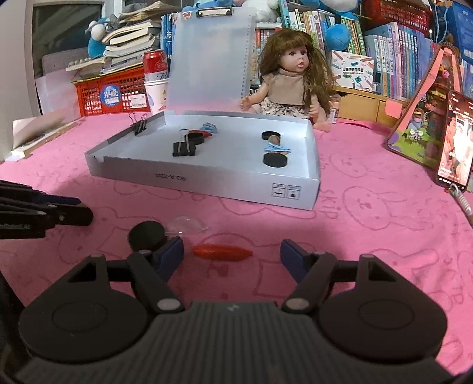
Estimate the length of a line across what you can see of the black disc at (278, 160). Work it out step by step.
Physical size ~ 3.2 cm
Endpoints: (263, 160), (287, 160)
Apparent size = 287 - 263 = 24 px
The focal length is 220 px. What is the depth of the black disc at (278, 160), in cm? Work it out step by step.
Depth = focal length * physical size / apparent size = 220 * 3.2 / 24 = 29.3 cm
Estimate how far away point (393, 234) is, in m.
0.175
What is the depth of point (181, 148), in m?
0.312
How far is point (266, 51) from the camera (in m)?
0.420
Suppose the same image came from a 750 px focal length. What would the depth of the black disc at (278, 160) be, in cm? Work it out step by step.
Depth = focal length * physical size / apparent size = 750 * 3.2 / 24 = 100.0 cm
